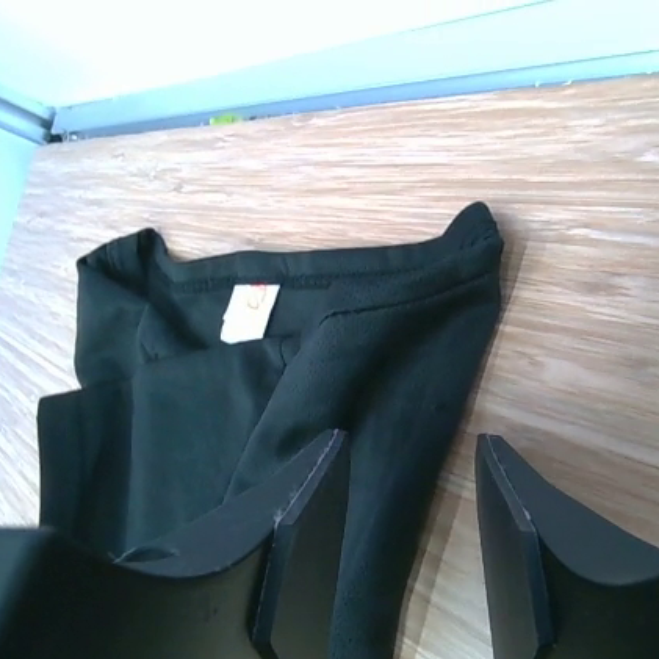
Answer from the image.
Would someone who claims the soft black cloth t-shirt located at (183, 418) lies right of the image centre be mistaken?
yes
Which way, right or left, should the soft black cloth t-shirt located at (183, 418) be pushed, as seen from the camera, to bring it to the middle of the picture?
right
